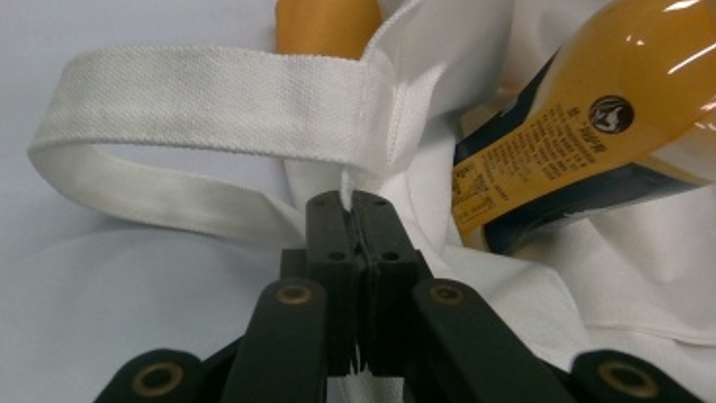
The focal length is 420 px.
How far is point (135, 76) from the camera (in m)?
0.08
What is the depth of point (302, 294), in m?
0.07
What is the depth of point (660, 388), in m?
0.06
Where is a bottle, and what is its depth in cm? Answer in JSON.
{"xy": [602, 143], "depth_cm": 11.9}
